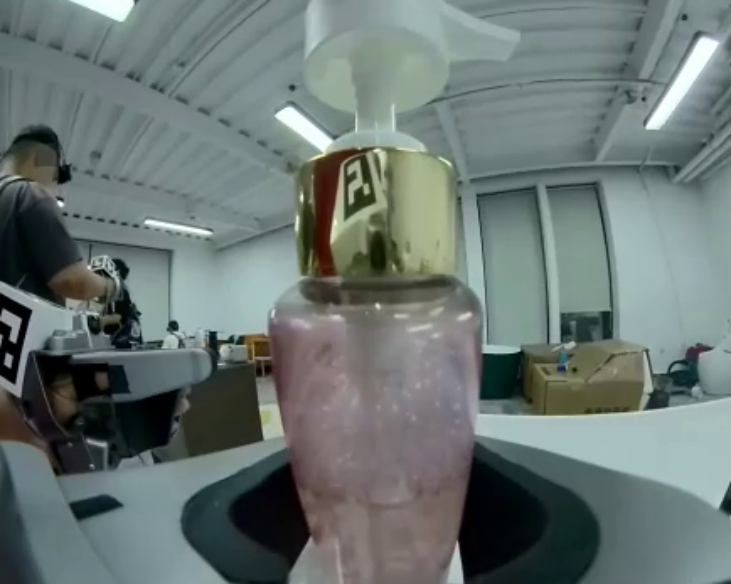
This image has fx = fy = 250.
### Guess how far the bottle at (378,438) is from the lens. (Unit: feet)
0.2 ft

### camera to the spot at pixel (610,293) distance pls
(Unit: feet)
8.3 ft

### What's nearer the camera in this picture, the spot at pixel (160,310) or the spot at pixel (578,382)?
the spot at pixel (578,382)

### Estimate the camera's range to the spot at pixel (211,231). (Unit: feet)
14.7 ft

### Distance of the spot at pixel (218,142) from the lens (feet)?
7.6 ft

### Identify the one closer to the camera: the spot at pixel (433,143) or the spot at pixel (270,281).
the spot at pixel (433,143)

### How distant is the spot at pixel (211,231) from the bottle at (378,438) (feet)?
17.8 ft

